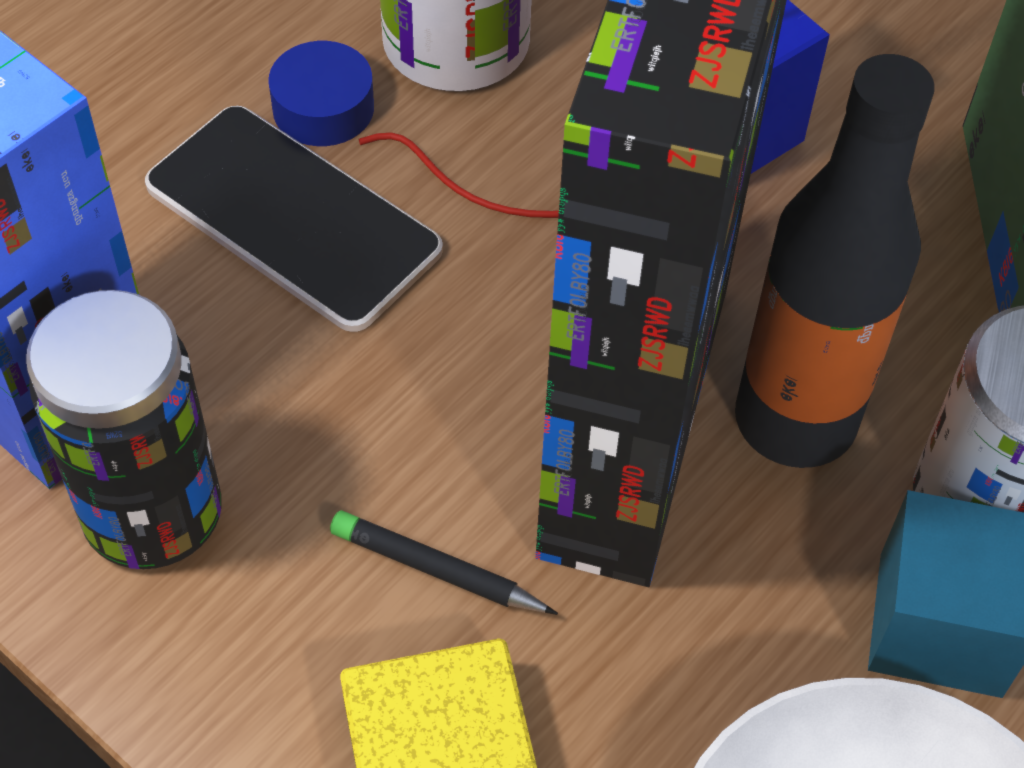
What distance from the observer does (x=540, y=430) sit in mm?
835

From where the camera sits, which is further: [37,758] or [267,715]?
[37,758]

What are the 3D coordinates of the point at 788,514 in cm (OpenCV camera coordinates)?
(12.9, 6.1, 81.2)

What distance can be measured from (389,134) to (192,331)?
15.7 cm

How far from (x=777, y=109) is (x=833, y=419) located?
0.18 m

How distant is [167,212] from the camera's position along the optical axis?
90.3 centimetres

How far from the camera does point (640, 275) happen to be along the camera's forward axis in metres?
0.60

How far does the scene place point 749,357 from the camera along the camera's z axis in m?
0.80

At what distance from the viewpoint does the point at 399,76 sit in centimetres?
95.8

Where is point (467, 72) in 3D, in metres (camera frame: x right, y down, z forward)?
(-0.024, -0.167, 0.934)

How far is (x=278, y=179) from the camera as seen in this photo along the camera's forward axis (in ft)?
2.97

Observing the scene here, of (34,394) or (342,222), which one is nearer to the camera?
(34,394)

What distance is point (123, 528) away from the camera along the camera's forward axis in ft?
2.46

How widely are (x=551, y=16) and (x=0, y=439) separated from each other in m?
0.39

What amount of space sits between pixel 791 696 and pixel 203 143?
1.404 feet

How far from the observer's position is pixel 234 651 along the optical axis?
0.77 metres

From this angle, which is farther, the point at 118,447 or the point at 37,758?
the point at 37,758
